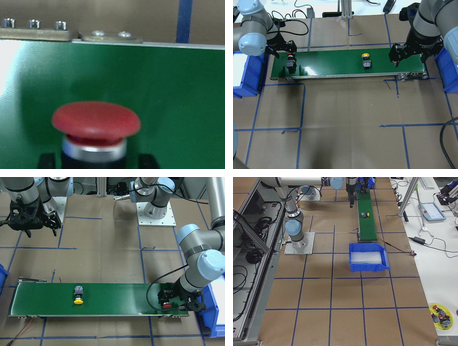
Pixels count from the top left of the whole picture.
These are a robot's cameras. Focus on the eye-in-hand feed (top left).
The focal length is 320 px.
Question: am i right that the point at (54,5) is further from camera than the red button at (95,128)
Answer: yes

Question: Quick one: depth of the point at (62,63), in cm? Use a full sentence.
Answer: The camera is separated from the point at (62,63) by 16.9 centimetres.

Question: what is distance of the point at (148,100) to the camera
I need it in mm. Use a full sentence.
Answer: From the lens, the point at (148,100) is about 181 millimetres away.

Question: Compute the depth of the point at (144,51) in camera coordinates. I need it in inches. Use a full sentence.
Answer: From the lens, the point at (144,51) is about 6.8 inches away.

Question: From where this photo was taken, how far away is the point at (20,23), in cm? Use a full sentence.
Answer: Relative to the camera, the point at (20,23) sits at a depth of 22.9 centimetres.

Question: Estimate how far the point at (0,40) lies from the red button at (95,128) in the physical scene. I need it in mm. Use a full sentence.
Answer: Measured in 3D, the distance from the red button at (95,128) to the point at (0,40) is 71 millimetres.

